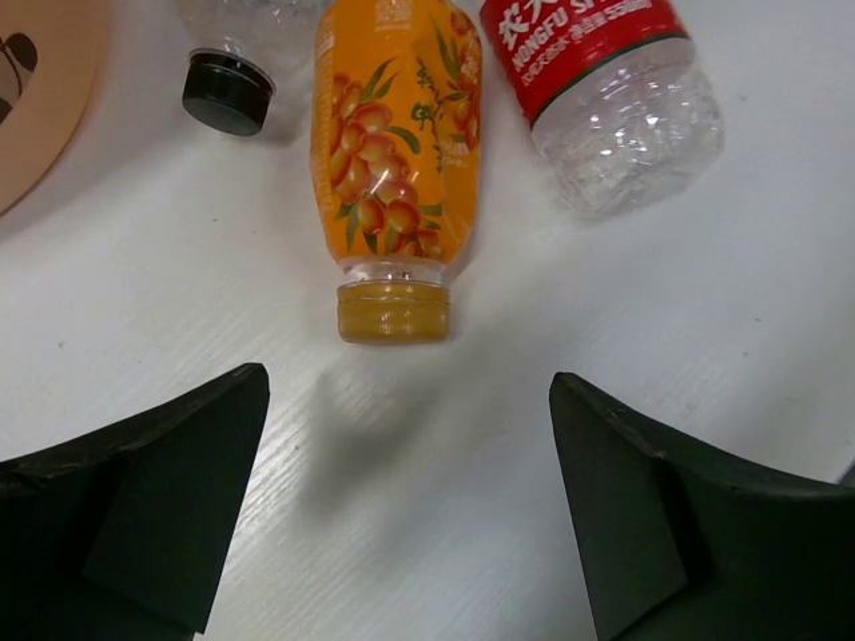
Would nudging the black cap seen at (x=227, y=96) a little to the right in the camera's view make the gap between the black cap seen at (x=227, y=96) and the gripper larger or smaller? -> Smaller
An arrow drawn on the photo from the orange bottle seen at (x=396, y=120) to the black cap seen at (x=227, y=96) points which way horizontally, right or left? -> Left
